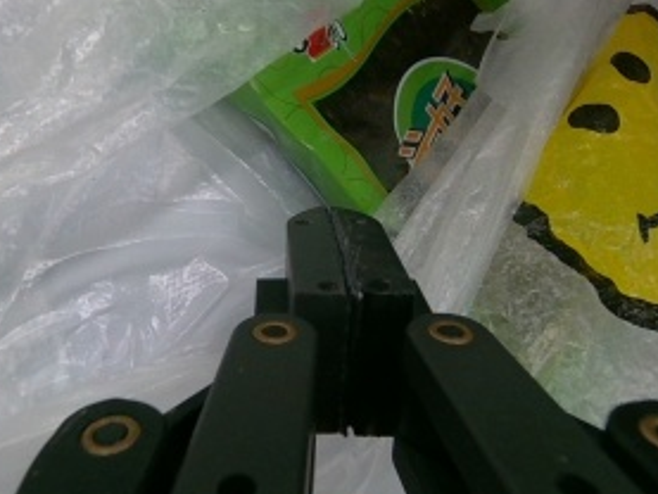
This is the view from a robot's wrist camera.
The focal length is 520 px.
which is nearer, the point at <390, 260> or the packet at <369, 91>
The point at <390, 260> is nearer.
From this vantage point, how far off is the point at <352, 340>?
It's about 8.2 centimeters away.
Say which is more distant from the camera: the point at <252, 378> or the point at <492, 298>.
The point at <492, 298> sits farther back.
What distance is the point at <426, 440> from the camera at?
It's roughly 7.4 centimeters from the lens.
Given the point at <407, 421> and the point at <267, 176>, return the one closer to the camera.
The point at <407, 421> is closer to the camera.
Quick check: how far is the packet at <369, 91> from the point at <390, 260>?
Looks like 6.6 centimeters.
